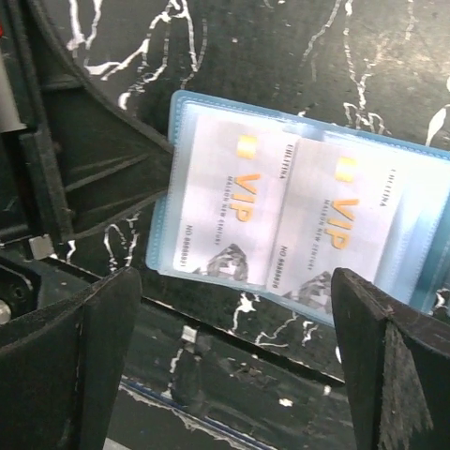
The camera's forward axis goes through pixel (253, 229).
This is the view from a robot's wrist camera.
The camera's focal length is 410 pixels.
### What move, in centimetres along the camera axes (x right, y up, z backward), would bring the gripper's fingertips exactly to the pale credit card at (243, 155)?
(0.3, 5.4, -5.2)

